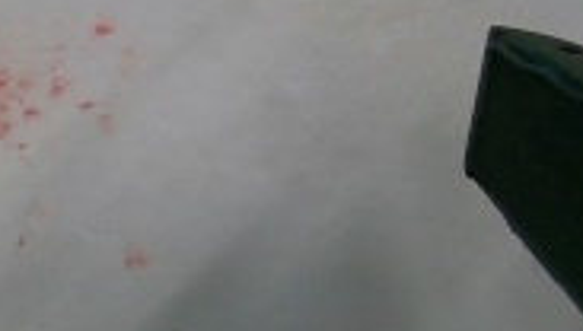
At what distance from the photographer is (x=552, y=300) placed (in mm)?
119

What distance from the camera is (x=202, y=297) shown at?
12.5cm

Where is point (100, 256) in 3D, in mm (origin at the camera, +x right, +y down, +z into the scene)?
(-37, 17, 130)

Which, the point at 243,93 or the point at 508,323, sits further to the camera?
the point at 243,93

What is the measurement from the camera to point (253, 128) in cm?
14.0

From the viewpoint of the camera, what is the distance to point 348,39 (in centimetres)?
14.7

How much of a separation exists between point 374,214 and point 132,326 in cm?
4.8

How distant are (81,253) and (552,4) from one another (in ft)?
0.35

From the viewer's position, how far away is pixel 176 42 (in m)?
0.15

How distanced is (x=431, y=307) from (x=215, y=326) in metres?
0.04

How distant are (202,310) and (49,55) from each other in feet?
0.24

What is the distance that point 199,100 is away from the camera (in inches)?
5.67

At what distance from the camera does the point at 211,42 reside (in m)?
0.15

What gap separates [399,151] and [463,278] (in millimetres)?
26

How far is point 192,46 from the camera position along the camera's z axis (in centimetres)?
15.1

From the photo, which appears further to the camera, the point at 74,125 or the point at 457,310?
the point at 74,125

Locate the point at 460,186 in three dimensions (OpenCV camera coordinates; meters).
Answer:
(0.029, 0.003, 0.130)

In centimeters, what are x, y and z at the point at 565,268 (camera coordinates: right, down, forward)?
(3.3, 1.2, 9.2)

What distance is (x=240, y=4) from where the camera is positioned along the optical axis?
15.5 centimetres

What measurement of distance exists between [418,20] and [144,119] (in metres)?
0.06
